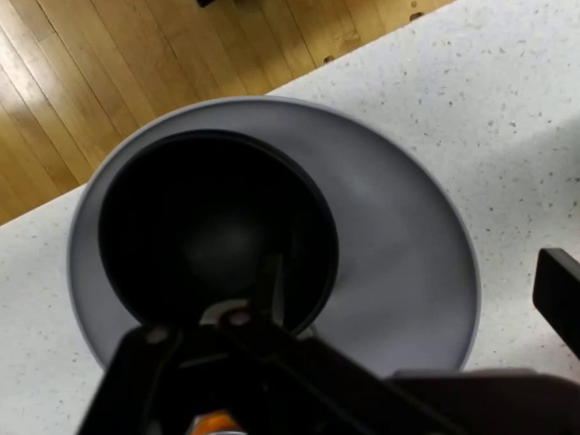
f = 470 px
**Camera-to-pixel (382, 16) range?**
About 41.3 in.

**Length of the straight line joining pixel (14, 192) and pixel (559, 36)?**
About 56.6 in.

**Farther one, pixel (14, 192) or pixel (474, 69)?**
Pixel (14, 192).

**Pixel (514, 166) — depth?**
About 10.5 in.

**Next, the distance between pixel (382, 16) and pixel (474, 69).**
About 34.8 in.

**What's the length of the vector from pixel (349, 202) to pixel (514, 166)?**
About 3.9 in.

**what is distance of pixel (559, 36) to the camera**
About 9.5 in.

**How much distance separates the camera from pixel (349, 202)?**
About 11.2 in.

